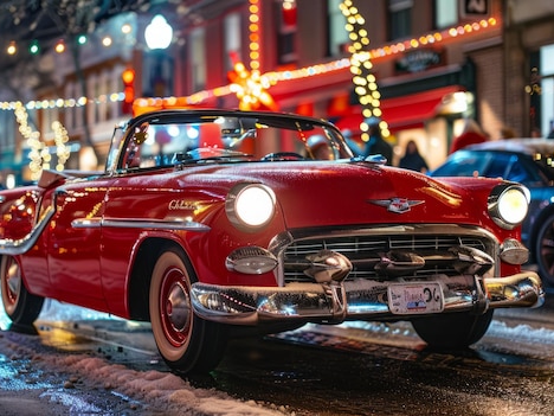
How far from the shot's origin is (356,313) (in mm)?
5696

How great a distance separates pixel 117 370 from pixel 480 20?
53.8ft

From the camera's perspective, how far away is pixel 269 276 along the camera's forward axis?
566 centimetres

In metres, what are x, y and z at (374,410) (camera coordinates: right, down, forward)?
(0.46, 0.95, 5.21)

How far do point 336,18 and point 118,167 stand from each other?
62.8 feet

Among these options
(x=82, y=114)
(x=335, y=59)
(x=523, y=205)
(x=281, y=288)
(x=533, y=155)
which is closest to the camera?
(x=281, y=288)

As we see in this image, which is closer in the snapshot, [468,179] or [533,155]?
[468,179]

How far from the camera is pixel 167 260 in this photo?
625 cm

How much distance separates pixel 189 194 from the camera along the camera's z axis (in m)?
6.02

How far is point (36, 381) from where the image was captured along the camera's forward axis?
238 inches

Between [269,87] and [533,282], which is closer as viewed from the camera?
[533,282]

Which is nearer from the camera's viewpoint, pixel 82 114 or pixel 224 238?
pixel 224 238

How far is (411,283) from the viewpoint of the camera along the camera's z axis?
5.84 m

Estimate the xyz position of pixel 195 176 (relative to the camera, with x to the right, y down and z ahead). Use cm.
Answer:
(-45, -18, 624)

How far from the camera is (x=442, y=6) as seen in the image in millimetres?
22658

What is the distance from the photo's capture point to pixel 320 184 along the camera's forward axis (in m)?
5.97

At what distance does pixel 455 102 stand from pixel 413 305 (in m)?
16.6

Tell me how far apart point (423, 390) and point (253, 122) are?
2676mm

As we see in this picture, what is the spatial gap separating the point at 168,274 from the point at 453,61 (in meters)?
16.8

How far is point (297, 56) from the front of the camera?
1080 inches

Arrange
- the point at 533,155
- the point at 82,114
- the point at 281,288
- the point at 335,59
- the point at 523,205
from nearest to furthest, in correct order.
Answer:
1. the point at 281,288
2. the point at 523,205
3. the point at 533,155
4. the point at 335,59
5. the point at 82,114

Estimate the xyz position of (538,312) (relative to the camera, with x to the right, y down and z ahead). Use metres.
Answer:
(2.19, 0.87, 9.37)

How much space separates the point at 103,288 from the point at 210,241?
1399mm
